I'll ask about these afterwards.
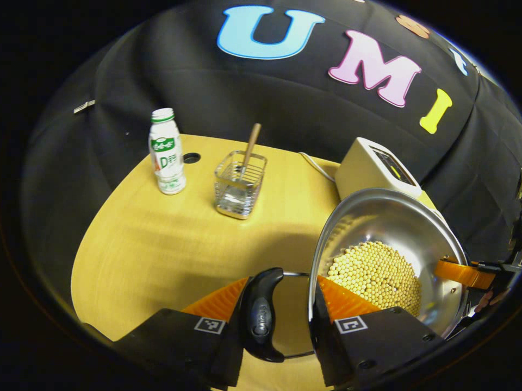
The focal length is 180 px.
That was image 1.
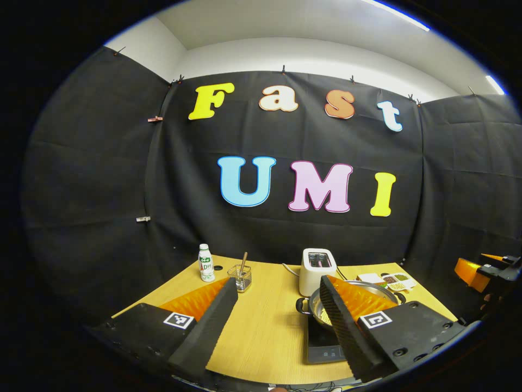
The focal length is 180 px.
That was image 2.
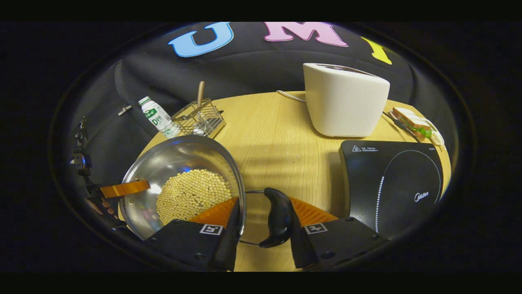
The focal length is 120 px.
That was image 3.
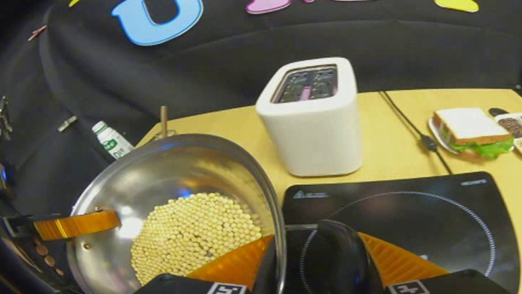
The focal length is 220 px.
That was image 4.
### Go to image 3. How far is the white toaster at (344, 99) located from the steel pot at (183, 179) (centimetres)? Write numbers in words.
Thirty-two centimetres

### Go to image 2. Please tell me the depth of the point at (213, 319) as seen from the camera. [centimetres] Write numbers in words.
Eight centimetres

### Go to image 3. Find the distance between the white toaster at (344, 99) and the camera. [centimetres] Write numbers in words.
Thirteen centimetres

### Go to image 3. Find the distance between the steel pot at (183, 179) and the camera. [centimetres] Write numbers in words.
Twenty centimetres

